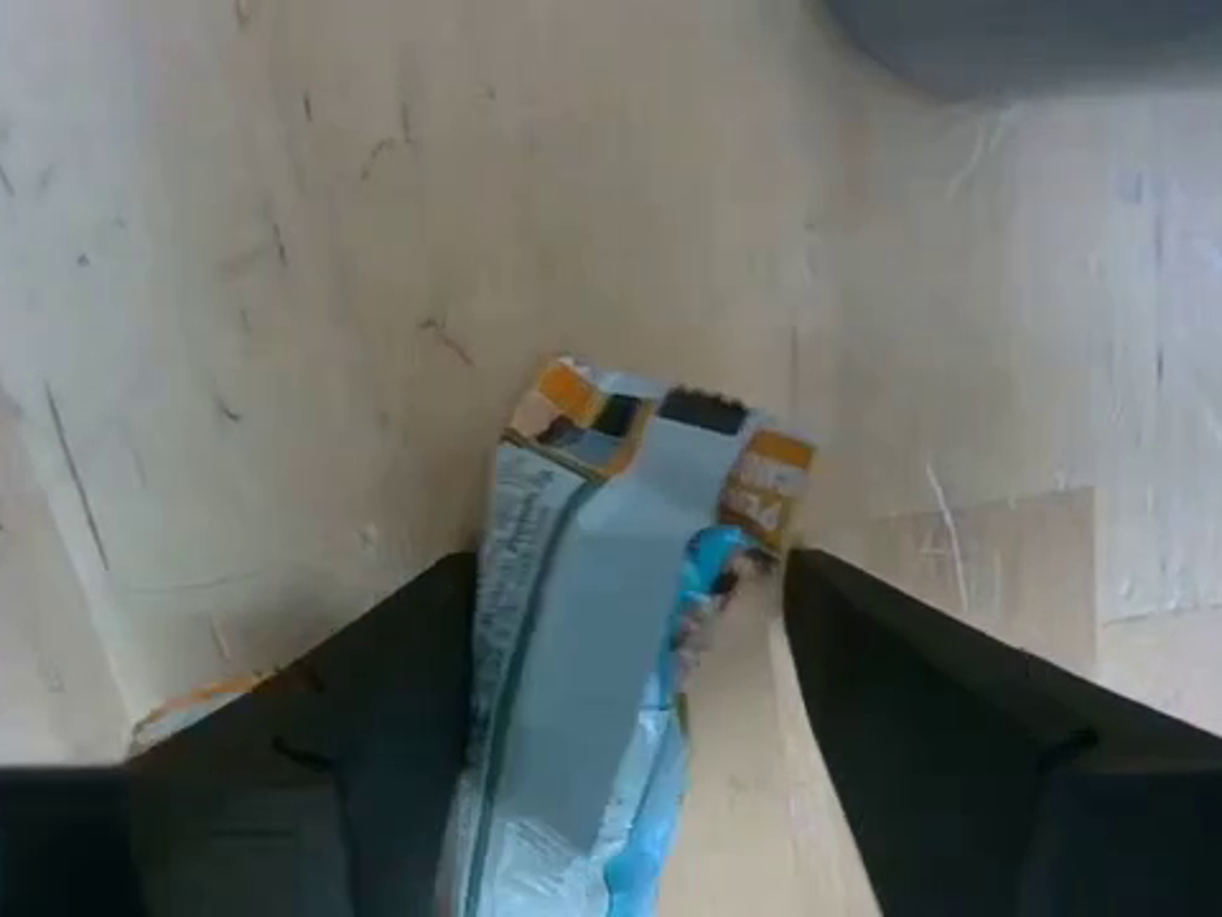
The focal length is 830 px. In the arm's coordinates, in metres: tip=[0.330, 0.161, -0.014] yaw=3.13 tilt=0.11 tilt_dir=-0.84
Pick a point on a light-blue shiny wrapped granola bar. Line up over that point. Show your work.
Light-blue shiny wrapped granola bar: pixel (604, 587)
Going straight down, the gripper lands at: (652, 593)
Error right in the picture ~ -0.005 m
Error up in the picture ~ 0.011 m
Picture right, in the arm's axes = (cos(yaw), sin(yaw)) = (cos(3.13), sin(3.13)) = (-1.000, 0.012)
Picture up, in the arm's axes = (-sin(yaw), cos(yaw)) = (-0.012, -1.000)
Move = error right * picture right + error up * picture up = -0.005 * (-1.000, 0.012) + 0.011 * (-0.012, -1.000) = (0.005, -0.011) m
New position = tip + move = (0.330, 0.161) + (0.005, -0.011) = (0.335, 0.150) m
Length of the move = sqrt(0.005**2 + (-0.011)**2) = 0.012 m
Lined up already (within 0.02 m)? 0.012 < 0.02, so yes
